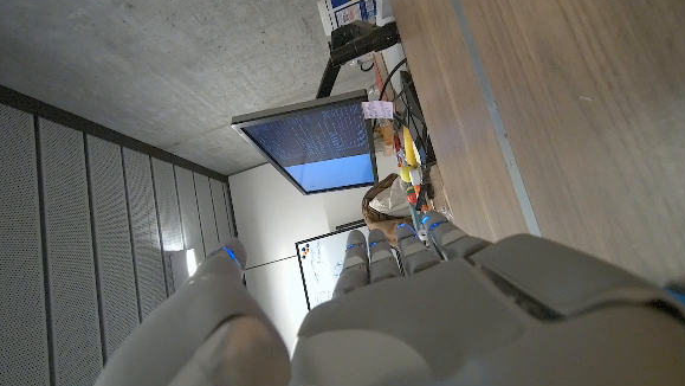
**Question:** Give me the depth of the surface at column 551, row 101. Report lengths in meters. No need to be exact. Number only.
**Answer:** 0.19

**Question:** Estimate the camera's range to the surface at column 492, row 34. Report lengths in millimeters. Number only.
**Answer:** 251

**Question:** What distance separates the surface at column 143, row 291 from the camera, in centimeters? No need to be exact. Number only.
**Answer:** 150

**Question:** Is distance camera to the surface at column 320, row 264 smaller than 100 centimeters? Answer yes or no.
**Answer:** no

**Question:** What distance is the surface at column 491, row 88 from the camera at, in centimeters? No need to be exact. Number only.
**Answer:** 27

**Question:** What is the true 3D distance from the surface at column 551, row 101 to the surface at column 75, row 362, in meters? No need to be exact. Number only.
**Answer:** 1.80

